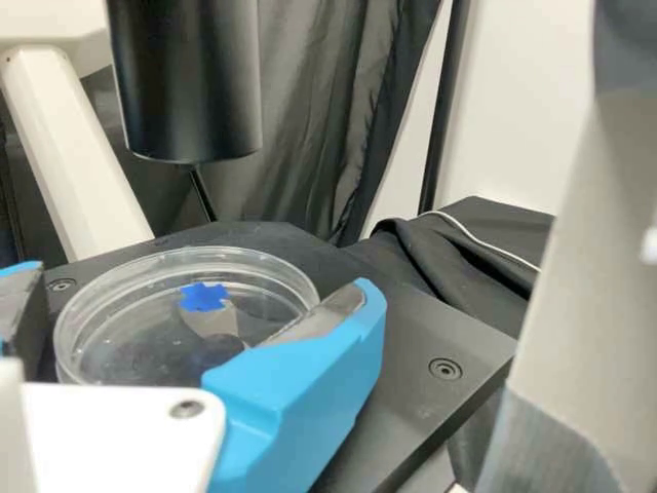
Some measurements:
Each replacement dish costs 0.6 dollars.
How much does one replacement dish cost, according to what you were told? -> 0.6 dollars
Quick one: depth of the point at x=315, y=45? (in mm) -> 959 mm.
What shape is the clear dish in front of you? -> The clear dish is round.
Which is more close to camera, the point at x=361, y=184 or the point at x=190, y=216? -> The point at x=190, y=216.
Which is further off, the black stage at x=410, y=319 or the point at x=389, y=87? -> The point at x=389, y=87.
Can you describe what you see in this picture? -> A blue-tipped gripper is next to a clear round dish with a small blue piece in it, on a black platform below a black cylinder, with dark fabric behind.
